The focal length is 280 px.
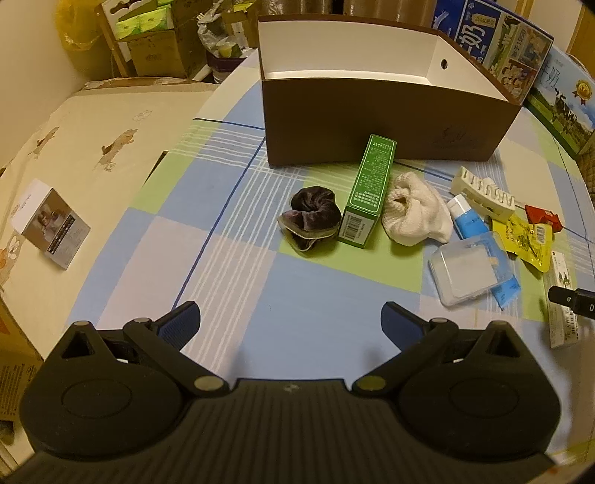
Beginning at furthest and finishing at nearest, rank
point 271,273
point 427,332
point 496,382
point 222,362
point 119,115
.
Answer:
1. point 119,115
2. point 271,273
3. point 222,362
4. point 427,332
5. point 496,382

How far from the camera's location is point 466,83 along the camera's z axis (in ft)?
1.13

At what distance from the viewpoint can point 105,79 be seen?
41.84 inches

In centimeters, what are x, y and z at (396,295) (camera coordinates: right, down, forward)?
(10.0, 5.6, 24.5)

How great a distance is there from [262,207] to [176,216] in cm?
9.7

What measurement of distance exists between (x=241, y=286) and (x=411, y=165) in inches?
10.25

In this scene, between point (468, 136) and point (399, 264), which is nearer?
point (399, 264)

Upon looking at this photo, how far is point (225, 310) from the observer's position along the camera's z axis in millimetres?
237

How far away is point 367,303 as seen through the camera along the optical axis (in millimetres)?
242

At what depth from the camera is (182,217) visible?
288 mm

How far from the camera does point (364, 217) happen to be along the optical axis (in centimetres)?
23.2

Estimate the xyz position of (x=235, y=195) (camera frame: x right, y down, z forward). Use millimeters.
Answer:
(-61, -46, 304)

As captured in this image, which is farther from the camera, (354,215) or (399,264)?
(399,264)

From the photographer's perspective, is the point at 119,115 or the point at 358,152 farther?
the point at 119,115

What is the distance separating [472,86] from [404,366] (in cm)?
46.6

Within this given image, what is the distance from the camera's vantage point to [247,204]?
0.30 m

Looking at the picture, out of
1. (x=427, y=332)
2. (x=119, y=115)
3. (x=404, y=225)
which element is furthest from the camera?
(x=119, y=115)

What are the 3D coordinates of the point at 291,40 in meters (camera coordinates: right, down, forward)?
(0.001, -0.329, 0.383)

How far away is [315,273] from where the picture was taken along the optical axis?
257 millimetres

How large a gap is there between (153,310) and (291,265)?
140 millimetres

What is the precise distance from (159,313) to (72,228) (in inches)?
20.76

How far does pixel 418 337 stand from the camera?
0.10 m

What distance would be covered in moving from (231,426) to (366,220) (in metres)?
0.21
